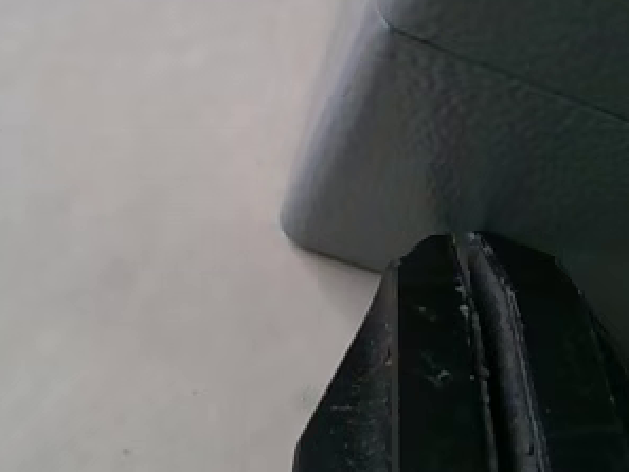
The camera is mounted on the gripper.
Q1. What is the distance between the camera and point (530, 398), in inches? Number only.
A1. 2.5

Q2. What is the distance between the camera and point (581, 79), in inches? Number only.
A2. 2.9

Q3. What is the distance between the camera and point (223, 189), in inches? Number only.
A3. 4.5

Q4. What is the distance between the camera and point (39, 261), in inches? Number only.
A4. 4.1

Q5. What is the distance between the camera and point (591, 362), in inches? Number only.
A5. 2.8

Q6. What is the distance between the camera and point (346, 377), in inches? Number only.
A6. 3.0

